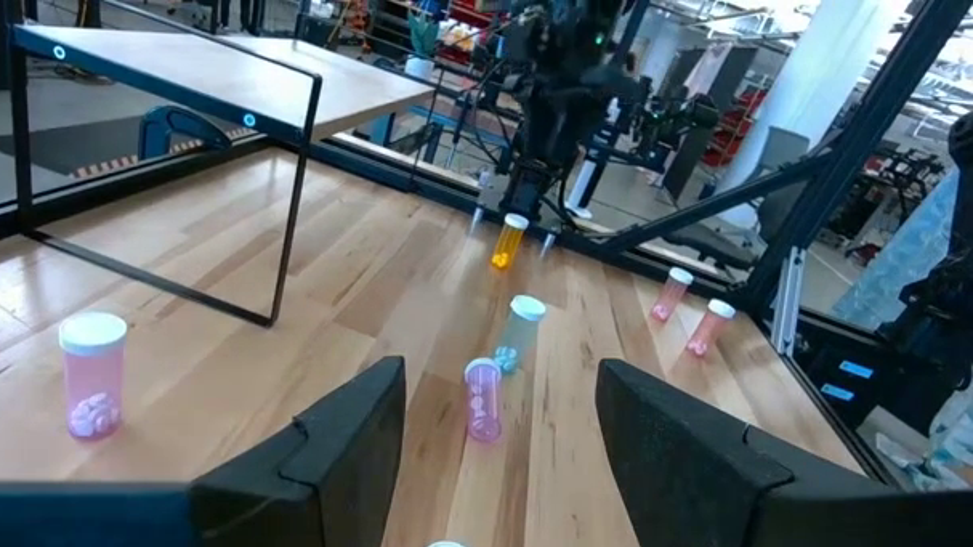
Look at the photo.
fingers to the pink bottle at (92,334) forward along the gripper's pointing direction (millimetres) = 116
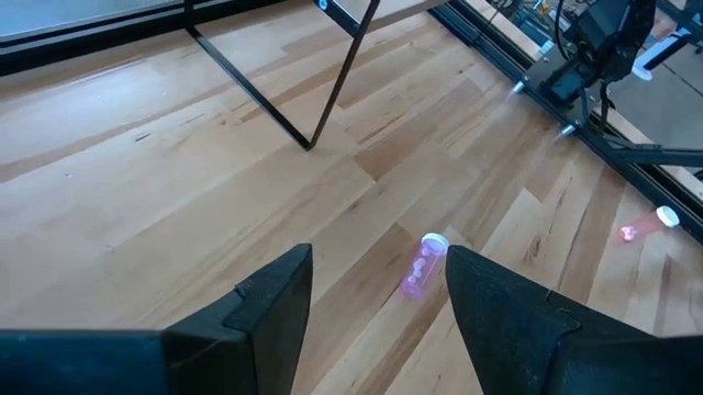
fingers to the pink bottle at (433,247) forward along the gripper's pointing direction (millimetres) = 214
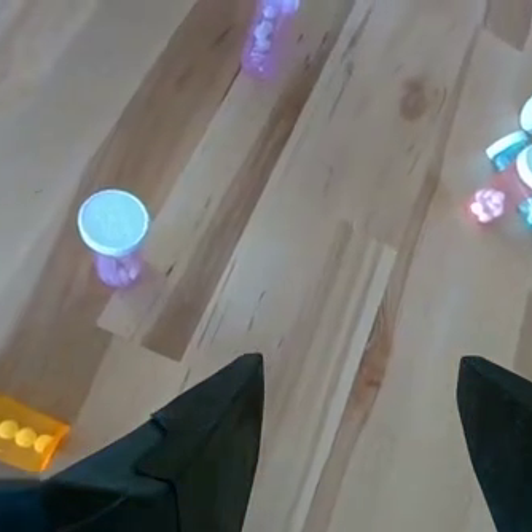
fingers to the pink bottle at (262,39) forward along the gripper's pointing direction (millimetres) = 257
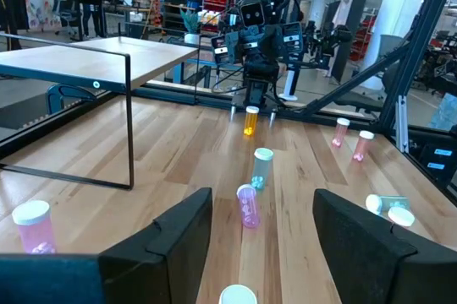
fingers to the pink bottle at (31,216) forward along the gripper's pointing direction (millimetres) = 100
